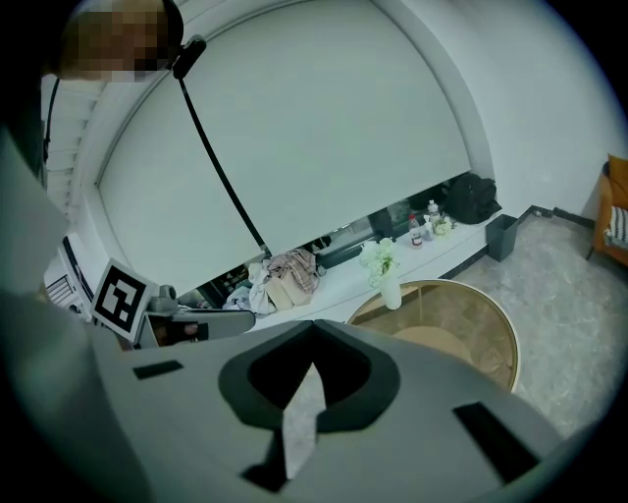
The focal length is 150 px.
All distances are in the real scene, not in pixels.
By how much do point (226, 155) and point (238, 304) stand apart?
110.7 cm

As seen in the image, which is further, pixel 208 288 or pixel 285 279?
pixel 208 288

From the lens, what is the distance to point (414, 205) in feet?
3.962

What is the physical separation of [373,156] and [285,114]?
1.925 feet

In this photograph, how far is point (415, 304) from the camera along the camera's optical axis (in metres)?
0.591

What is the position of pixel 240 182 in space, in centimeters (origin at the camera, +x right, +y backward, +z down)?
(-45.7, -84.3, -41.5)

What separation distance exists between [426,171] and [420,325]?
3.125 ft

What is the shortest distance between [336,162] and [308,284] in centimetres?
74.7

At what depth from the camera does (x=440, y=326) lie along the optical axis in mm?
520

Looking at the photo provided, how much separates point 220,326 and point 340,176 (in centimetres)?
90.4

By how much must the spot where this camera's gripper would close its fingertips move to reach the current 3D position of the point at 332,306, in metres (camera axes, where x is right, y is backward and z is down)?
(0.133, -0.827, 0.331)

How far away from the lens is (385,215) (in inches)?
37.13

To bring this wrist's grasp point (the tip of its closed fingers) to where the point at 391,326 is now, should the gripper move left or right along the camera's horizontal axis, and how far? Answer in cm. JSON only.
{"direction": "right", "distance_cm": 38.7}

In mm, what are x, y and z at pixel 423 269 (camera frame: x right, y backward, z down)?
(725, -838, 144)

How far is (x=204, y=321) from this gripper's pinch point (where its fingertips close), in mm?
114

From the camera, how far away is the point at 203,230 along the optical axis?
945 mm

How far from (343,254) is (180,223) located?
52.02 inches

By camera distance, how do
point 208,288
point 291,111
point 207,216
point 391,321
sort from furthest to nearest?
1. point 208,288
2. point 207,216
3. point 291,111
4. point 391,321

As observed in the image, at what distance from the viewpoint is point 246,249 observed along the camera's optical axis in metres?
0.993

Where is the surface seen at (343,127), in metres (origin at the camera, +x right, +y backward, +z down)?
(0.182, -0.721, -0.707)

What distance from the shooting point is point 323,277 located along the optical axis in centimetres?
108.6

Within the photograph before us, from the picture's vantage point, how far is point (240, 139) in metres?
0.742

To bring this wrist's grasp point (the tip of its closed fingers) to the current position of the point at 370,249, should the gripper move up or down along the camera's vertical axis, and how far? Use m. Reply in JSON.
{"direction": "up", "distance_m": 0.049}

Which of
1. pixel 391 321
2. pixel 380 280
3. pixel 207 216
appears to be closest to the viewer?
pixel 380 280

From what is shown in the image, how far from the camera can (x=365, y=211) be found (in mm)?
906

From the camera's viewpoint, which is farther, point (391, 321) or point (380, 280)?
point (391, 321)

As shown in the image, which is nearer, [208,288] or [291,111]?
[291,111]
